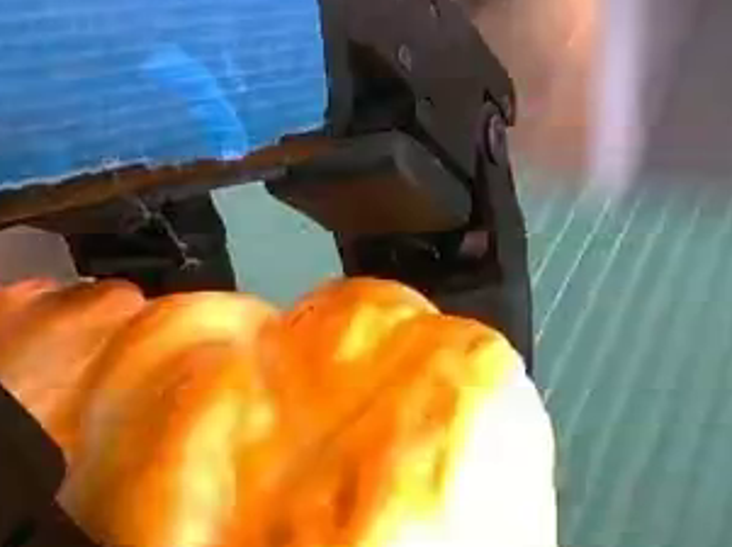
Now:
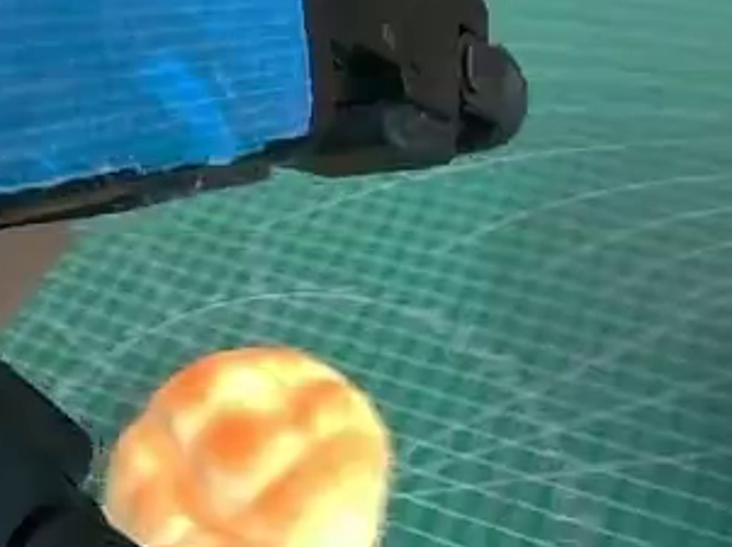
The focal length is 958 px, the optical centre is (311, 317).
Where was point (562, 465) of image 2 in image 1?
out of view
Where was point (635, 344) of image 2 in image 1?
out of view
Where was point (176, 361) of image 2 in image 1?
out of view
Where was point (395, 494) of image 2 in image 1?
out of view
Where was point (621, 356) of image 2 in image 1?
out of view
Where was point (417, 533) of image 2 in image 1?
out of view
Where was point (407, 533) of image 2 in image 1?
out of view
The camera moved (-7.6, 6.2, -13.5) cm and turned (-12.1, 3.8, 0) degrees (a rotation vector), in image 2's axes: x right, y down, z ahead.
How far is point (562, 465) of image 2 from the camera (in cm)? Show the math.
Match in image 1: out of view, so can't triangulate
Estimated depth ≈ 28.0 cm
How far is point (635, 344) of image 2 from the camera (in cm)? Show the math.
Match in image 1: out of view, so can't triangulate
Estimated depth ≈ 30.6 cm
